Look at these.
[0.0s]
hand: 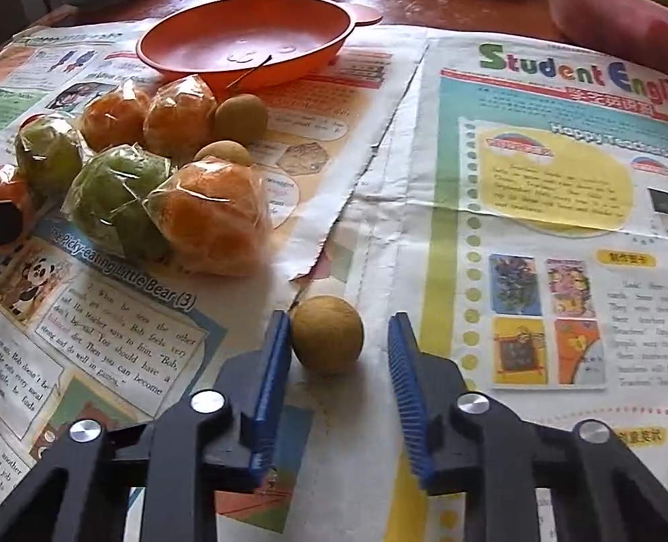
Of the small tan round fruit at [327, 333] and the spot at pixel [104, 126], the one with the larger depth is the spot at pixel [104, 126].
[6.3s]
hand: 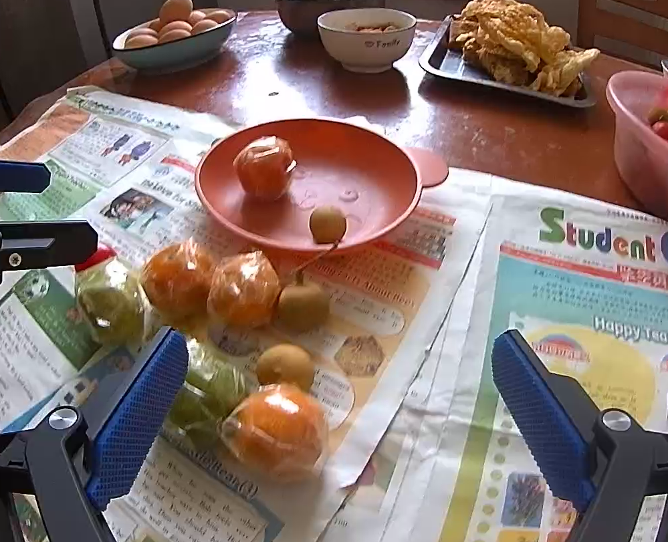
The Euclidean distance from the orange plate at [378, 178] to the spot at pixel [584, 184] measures 17.4 cm.
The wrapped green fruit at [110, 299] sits 18.7 cm from the camera.
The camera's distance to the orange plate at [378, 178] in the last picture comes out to 28.3 cm.
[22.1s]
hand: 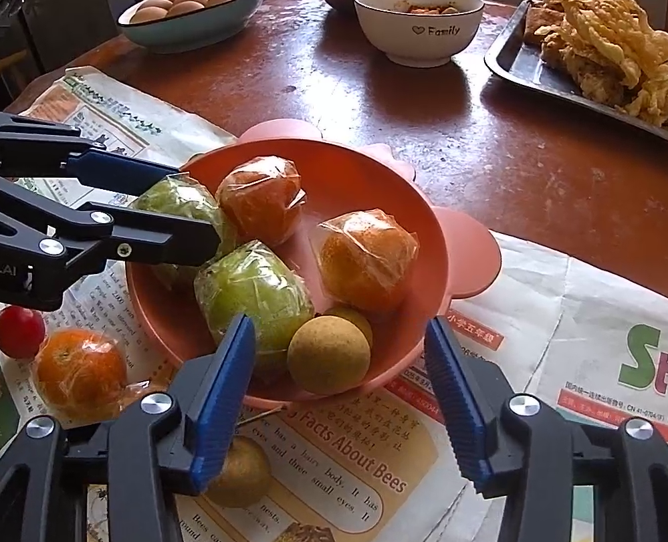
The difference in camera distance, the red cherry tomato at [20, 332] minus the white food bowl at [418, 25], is -10.4 cm.
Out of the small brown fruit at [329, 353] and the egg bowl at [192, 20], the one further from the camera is the egg bowl.
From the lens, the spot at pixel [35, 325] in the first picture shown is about 13.9 cm away.
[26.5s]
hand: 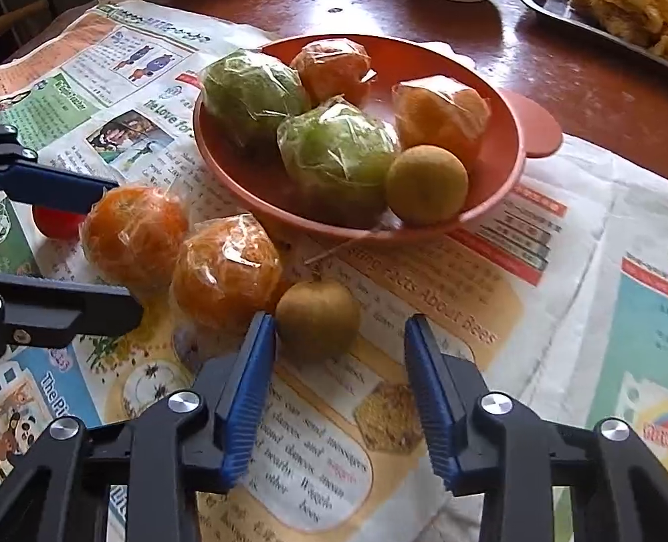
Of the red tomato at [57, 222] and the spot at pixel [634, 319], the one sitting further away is the red tomato at [57, 222].
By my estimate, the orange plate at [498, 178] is 14.9 cm from the camera.
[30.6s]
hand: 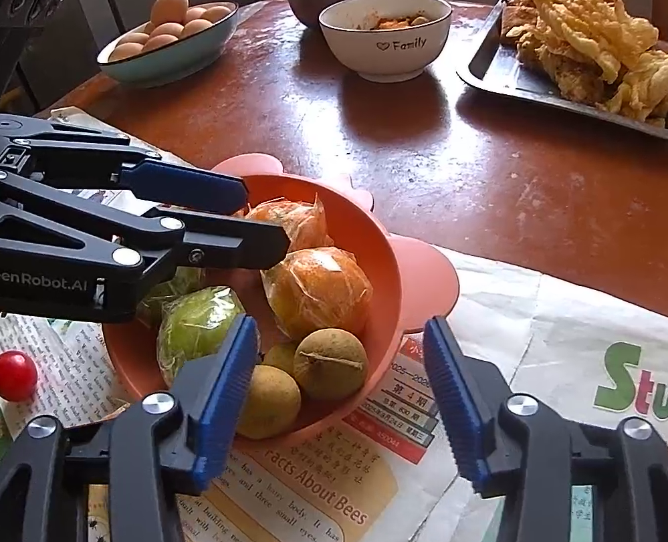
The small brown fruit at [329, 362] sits 13.3 cm from the camera.
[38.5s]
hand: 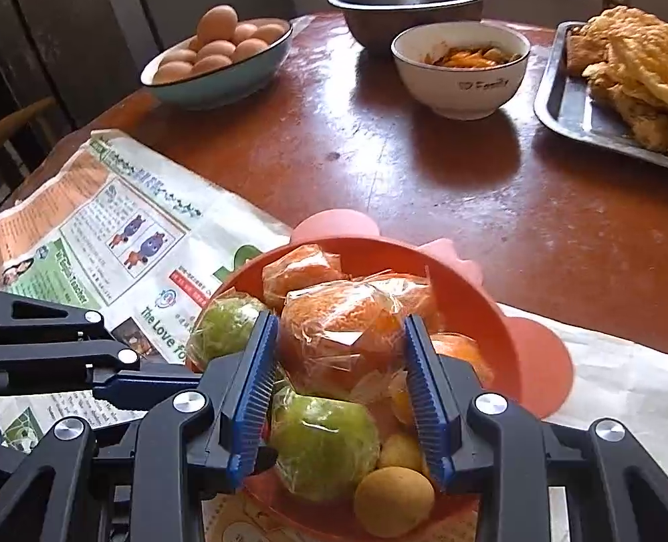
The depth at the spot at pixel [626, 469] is 5.7 cm.
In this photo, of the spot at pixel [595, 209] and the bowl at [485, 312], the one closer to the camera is the bowl at [485, 312].
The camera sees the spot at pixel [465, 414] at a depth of 8.2 cm.
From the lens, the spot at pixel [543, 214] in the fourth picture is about 16.0 cm away.
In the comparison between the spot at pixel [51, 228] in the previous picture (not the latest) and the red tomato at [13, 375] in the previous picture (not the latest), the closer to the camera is the spot at pixel [51, 228] in the previous picture (not the latest).
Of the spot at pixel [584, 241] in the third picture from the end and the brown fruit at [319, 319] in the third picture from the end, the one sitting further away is the spot at pixel [584, 241] in the third picture from the end.
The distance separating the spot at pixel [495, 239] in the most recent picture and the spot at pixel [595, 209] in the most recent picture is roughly 7.7 cm.
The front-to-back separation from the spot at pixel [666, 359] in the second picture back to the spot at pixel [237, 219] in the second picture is 8.6 cm.
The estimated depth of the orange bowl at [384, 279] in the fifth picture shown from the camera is 17.5 cm.
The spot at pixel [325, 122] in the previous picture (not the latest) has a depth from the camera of 29.6 cm.
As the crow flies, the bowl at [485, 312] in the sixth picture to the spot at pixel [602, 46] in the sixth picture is 34.5 cm.
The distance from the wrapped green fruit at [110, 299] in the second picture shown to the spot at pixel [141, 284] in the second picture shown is 2.6 cm.
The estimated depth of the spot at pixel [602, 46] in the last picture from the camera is 30.5 cm.
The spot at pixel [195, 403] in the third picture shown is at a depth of 8.1 cm.
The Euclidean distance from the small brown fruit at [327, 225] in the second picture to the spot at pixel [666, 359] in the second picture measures 22.5 cm.
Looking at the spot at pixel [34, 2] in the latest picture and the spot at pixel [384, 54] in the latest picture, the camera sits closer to the spot at pixel [384, 54] in the latest picture.
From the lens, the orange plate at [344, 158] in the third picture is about 20.9 cm away.
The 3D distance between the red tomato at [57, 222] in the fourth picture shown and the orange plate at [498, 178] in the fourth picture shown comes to 19.3 cm.
